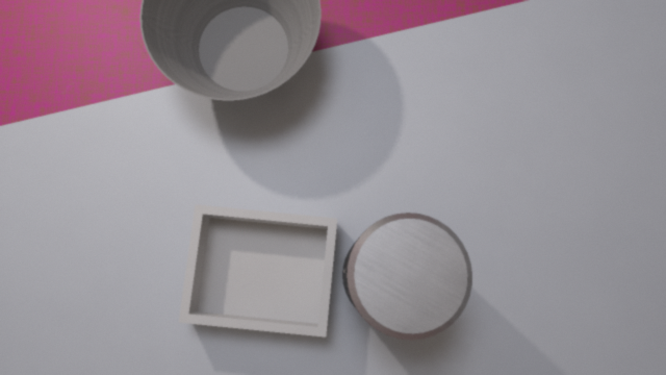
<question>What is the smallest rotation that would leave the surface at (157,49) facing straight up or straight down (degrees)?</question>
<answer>68°.</answer>
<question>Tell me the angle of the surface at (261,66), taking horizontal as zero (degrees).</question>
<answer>0°.</answer>
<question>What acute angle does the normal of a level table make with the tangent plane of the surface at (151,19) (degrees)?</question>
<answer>21°.</answer>
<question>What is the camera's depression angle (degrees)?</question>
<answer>81°.</answer>
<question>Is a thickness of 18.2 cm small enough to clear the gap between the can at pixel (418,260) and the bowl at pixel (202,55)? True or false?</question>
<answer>False.</answer>
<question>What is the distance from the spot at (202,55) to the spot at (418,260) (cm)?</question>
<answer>25.2 cm.</answer>
